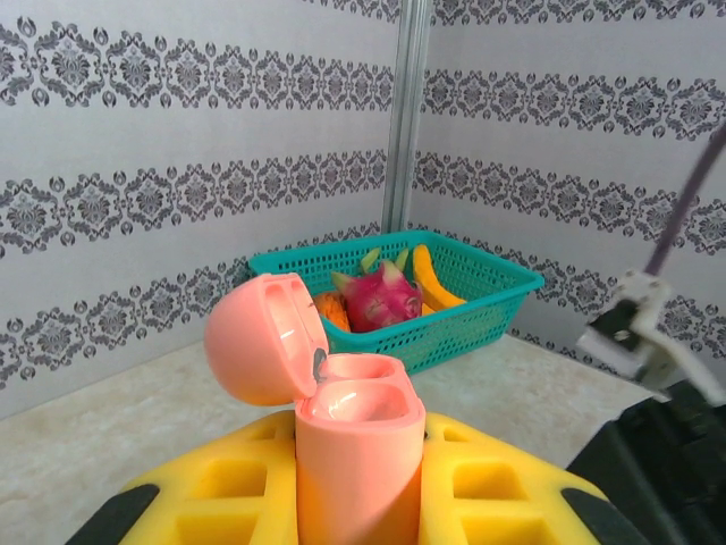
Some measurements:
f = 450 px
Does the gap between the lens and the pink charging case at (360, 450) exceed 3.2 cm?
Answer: Yes.
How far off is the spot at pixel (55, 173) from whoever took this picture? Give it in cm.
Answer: The depth is 42.5 cm.
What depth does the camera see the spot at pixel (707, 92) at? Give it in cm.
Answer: Roughly 52.2 cm.
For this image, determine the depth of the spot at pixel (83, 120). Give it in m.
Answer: It's about 0.431 m away.
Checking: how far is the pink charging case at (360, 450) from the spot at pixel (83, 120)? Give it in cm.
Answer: Approximately 48.7 cm.
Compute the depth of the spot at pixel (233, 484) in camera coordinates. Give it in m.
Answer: Roughly 0.070 m.
